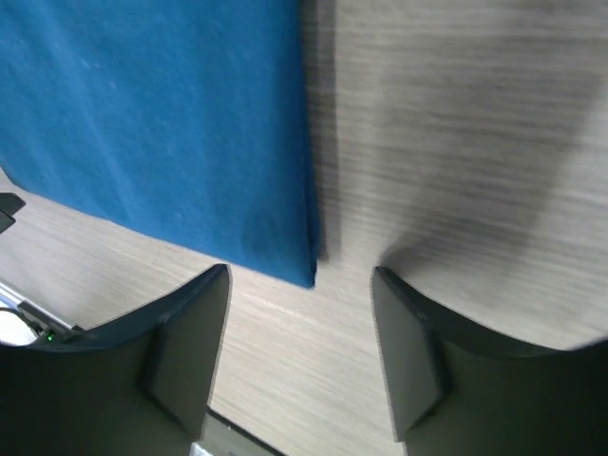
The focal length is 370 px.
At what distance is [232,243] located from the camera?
0.16 meters

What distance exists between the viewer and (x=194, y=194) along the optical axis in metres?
0.16

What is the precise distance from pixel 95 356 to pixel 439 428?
68 millimetres

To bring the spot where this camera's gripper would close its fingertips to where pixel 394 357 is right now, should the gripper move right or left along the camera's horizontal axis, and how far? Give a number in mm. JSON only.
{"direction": "right", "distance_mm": 30}

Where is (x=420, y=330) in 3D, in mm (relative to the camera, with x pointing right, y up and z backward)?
(28, -25, -89)

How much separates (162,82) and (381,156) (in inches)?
3.36

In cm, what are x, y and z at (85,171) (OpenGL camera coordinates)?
(-11.9, 3.0, -19.9)

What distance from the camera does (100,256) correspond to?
0.29 m

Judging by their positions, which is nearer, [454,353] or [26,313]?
[454,353]

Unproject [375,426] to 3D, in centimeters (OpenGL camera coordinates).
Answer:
(4.2, -11.8, -22.0)

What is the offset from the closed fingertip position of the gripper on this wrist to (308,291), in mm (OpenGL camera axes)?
(4, -13, -33)

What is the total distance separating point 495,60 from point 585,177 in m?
0.04

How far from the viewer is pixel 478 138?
0.342 ft

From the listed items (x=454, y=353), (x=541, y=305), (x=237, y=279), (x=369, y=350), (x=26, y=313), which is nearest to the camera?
(x=454, y=353)

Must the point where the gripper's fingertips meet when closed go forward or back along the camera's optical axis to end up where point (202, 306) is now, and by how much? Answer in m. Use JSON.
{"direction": "back", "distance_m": 0.037}

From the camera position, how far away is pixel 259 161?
13.6 cm

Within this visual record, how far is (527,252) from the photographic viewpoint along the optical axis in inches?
4.52

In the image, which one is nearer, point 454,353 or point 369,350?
point 454,353

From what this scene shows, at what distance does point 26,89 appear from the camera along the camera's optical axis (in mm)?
187

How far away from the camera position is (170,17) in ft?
0.40

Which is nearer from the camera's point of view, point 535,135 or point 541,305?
point 535,135

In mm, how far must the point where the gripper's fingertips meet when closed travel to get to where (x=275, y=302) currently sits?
60

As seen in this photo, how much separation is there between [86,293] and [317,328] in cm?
28.3

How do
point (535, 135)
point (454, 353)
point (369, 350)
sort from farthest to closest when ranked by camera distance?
point (369, 350)
point (535, 135)
point (454, 353)

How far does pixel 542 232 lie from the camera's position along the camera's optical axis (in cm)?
10.9

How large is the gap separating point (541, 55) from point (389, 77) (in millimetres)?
38

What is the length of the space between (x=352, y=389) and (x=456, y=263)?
0.383 ft
